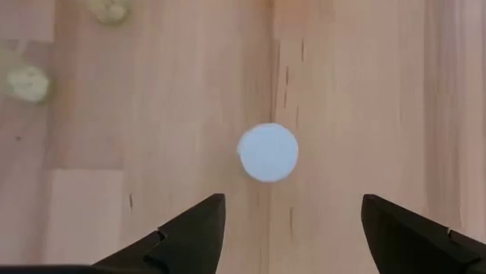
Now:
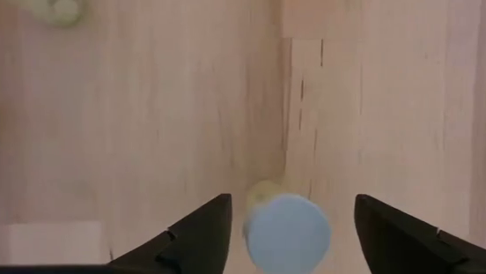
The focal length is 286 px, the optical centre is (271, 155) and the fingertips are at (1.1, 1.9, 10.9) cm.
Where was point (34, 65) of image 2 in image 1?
[89, 51]
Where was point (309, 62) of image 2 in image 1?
[293, 58]
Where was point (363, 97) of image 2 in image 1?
[335, 85]
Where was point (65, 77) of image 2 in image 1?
[110, 60]
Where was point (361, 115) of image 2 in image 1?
[333, 99]
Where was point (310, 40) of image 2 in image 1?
[293, 40]
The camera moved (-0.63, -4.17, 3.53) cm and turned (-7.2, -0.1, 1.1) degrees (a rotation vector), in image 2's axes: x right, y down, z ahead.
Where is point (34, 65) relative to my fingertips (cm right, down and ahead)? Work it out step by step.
Same point in image 1: (89, 51)
Lens distortion: small
With the camera's turn undone = (89, 51) rotated by (7.2, 0.1, -1.1) degrees = (77, 12)
Shift in y = 12 − 65 = -53 px
Pixels from centre = 12 − 155 = -143 px
Depth = (focal length × move down − pixels from centre × move ahead) / shift = (286 × (-4.17) − (-143) × 3.53) / (-53) = (-1192.62 − (-504.79)) / (-53) = -687.83 / (-53) = 13.0 cm
Right of the camera = (x − centre x) × depth / focal length = (34 − 271) × 13.0 / 286 = -10.8 cm
Down from the camera = (y − centre y) × depth / focal length = (65 − 155) × 13.0 / 286 = -4.1 cm
From the fingertips = (right, down, depth) − fingertips = (-10.8, -4.1, 13.0) − (1.1, 1.9, 10.9) = (-11.9, -6.0, 2.1) cm
Between the fingers? no
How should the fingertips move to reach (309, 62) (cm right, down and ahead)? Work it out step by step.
Same point in image 1: (293, 58)
Lens distortion: small
With the camera's turn undone = (293, 58) rotated by (7.2, 0.1, -1.1) degrees = (292, 15)
Shift in y = 15 − 62 = -47 px
Pixels from centre = 15 − 155 = -140 px
Depth = (focal length × move down − pixels from centre × move ahead) / shift = (286 × (-4.17) − (-140) × 3.53) / (-47) = (-1192.62 − (-494.2)) / (-47) = -698.42 / (-47) = 14.9 cm
Right of the camera = (x − centre x) × depth / focal length = (309 − 271) × 14.9 / 286 = 2.0 cm
Down from the camera = (y − centre y) × depth / focal length = (62 − 155) × 14.9 / 286 = -4.8 cm
From the fingertips = (right, down, depth) − fingertips = (2.0, -4.8, 14.9) − (1.1, 1.9, 10.9) = (0.9, -6.7, 4.0) cm
Between the fingers? no
